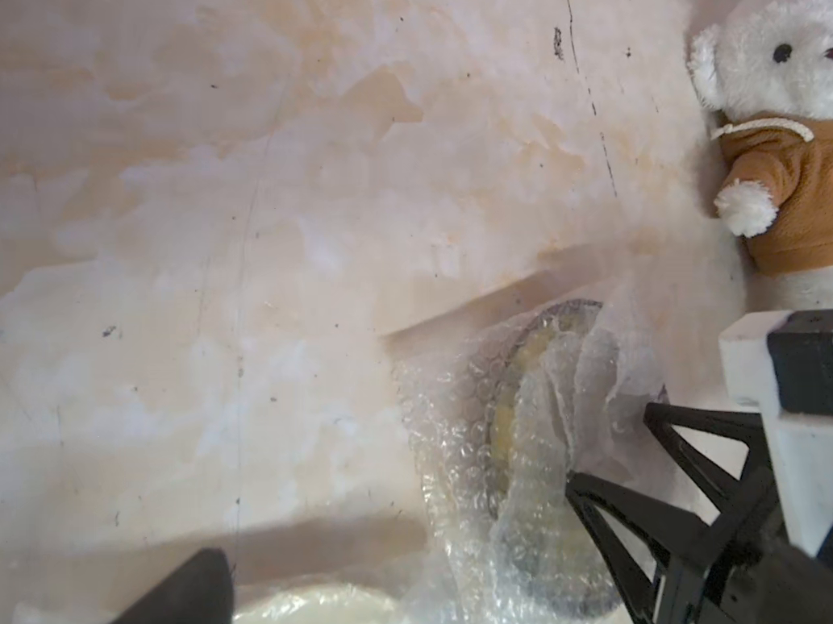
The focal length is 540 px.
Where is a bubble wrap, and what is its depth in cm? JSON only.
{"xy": [547, 384], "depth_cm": 30.0}
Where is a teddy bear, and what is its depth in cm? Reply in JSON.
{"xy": [816, 163], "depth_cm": 41.7}
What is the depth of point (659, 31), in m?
0.444
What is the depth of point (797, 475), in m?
0.205
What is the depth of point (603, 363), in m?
0.329
